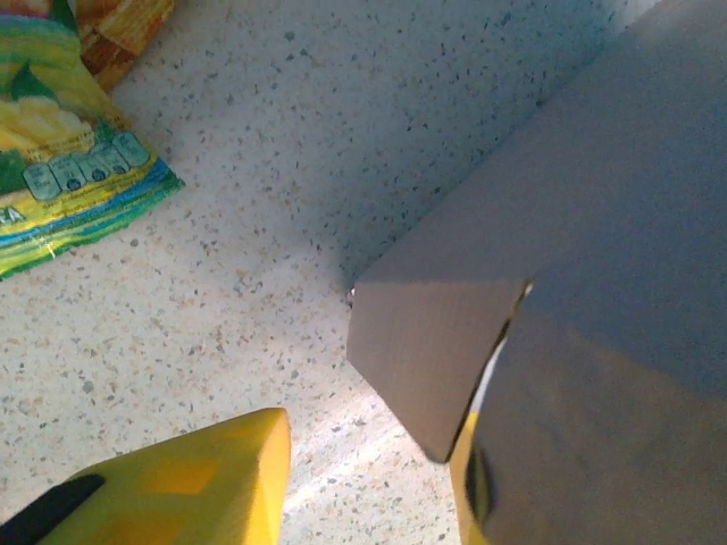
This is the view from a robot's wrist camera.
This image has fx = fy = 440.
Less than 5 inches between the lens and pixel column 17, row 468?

no

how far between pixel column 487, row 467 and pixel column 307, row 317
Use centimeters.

Somewhere around 14.3 centimeters.

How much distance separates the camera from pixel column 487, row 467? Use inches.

Depth: 2.7 inches.

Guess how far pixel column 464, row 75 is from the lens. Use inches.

Looks like 8.4 inches.

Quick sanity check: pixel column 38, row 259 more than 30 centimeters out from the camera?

no

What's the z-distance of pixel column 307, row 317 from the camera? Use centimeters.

20.5 centimeters.

